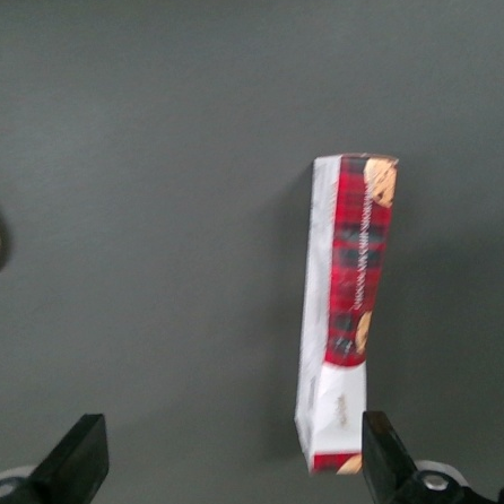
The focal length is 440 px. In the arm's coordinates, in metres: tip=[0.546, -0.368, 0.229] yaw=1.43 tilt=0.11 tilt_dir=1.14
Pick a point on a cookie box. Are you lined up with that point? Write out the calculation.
Cookie box: at (348, 309)
Where the gripper would land: (220, 286)
Gap right in the image: about 0.085 m
Gap up in the image: about 0.001 m
Image right, in the arm's axes = (cos(yaw), sin(yaw)) = (cos(1.43), sin(1.43)) = (0.140, 0.990)
Image up, in the arm's axes = (-sin(yaw), cos(yaw)) = (-0.990, 0.140)
Move = gap right * image right + gap up * image up = 0.085 * (0.140, 0.990) + 0.001 * (-0.990, 0.140) = (0.011, 0.084) m
New position = tip + move = (0.546, -0.368) + (0.011, 0.084) = (0.557, -0.284) m
Distance to move = sqrt(0.011^2 + 0.084^2) = 0.085 m
Lined up (within 0.02 m)? 0.085 >= 0.02, so no
